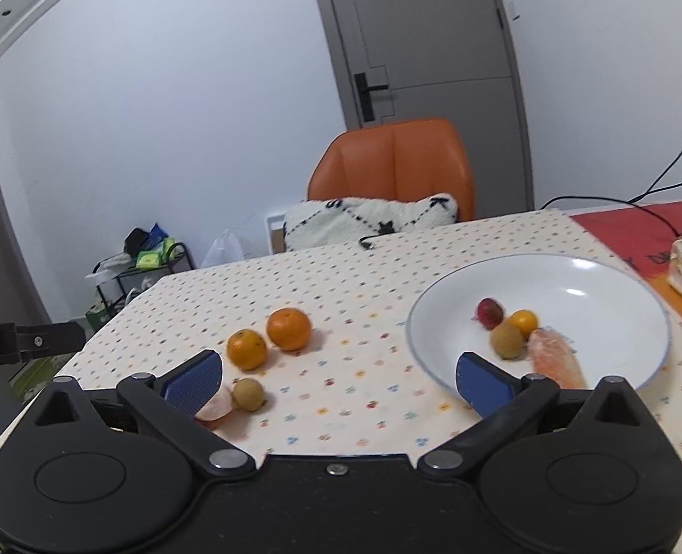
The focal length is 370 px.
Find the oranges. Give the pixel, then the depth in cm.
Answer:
(247, 348), 31.9 cm

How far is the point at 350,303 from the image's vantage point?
41.1cm

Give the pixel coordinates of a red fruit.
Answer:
(490, 313)

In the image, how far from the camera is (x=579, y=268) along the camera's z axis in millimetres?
293

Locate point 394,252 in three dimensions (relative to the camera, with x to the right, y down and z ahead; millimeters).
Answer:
(76, -35, 522)

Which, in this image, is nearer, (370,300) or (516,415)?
(516,415)

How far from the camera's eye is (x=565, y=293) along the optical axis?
0.29 m

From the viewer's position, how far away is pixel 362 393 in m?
0.27

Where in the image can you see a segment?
(555, 357)

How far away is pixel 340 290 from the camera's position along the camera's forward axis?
446 mm

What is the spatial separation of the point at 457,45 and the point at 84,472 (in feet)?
6.21

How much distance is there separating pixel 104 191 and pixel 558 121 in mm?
2449

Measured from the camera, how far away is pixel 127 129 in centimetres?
171.7

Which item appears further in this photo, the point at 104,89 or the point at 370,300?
the point at 104,89

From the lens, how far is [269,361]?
1.107 ft

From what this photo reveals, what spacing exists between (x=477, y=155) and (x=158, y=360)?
1.71 meters

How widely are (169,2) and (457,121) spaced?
167.2 centimetres

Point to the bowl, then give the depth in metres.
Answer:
(573, 281), 0.293 metres

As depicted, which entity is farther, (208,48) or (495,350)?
(208,48)

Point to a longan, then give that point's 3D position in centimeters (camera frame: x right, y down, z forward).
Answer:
[506,341], at (12.3, 4.8, 25.1)

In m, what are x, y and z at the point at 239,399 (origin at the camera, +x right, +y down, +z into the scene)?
(-0.080, 0.096, 0.269)

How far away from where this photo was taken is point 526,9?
1.11 m
